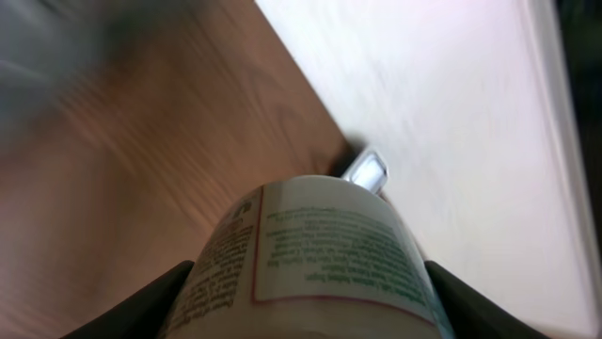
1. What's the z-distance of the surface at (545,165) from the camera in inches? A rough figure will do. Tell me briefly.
Around 20in.
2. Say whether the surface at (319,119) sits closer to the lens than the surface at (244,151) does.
No
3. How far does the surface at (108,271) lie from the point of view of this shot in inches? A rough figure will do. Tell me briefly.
Approximately 14in.
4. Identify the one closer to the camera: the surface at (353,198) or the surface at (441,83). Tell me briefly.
The closer one is the surface at (353,198).
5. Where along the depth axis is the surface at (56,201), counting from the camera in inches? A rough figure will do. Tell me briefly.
Somewhere near 13in.
